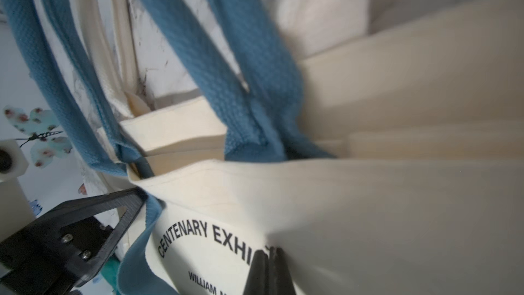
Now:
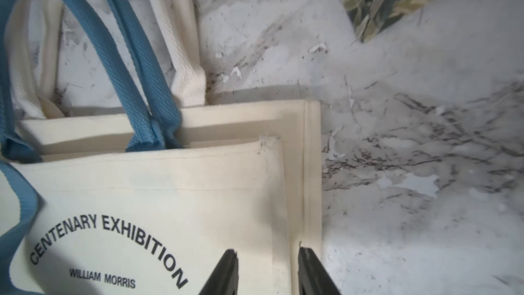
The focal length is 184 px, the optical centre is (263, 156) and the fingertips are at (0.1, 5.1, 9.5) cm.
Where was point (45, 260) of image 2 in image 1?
[169, 255]
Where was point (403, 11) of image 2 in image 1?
out of view
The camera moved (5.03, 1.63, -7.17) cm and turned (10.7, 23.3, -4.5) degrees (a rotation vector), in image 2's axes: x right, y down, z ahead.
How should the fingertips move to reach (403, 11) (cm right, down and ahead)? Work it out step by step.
Match in image 1: out of view, so can't triangulate
Depth ≈ 10.5 cm
Right of the camera ≈ 8.0 cm
Down from the camera ≈ -7.8 cm
From the fingertips = (right, down, depth) - fingertips = (8.0, -7.8, 10.5) - (0.1, 5.1, 9.5) = (7.9, -12.9, 1.0) cm
Between the fingers? no
